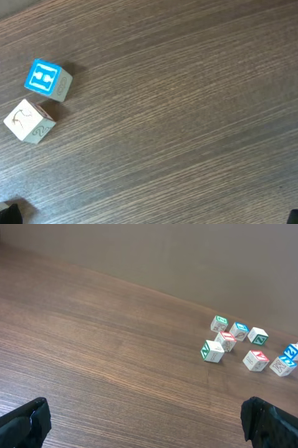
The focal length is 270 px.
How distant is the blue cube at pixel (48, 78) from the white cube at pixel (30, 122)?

4.6 centimeters

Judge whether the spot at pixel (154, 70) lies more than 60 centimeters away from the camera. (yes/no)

no

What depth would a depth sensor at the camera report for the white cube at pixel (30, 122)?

26.1 centimeters

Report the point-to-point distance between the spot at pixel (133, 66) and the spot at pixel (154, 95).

3.9 centimeters

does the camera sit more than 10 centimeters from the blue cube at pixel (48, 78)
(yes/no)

yes

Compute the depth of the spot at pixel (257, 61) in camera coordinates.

27.9 centimeters

